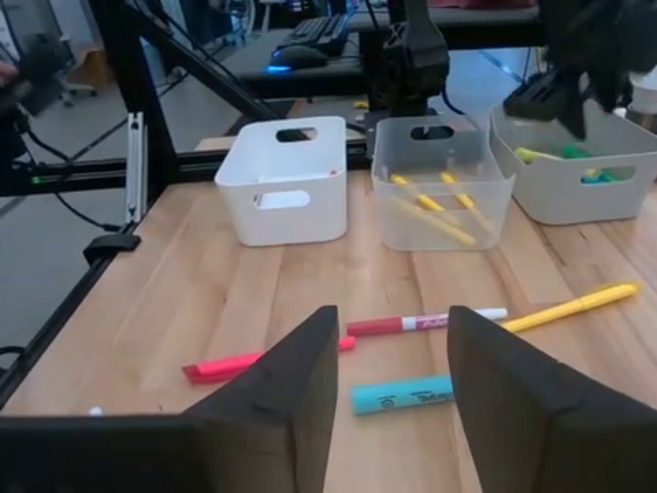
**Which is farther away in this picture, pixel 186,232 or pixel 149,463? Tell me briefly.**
Farther: pixel 186,232

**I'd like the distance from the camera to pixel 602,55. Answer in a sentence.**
Its depth is about 38.8 cm.

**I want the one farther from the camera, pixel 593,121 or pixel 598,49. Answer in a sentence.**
It would be pixel 593,121.

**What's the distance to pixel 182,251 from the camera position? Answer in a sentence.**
Its depth is about 51.0 cm.

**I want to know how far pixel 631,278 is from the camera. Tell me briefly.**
Somewhere near 38.8 cm.

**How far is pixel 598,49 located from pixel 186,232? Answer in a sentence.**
It comes to 47.2 cm.

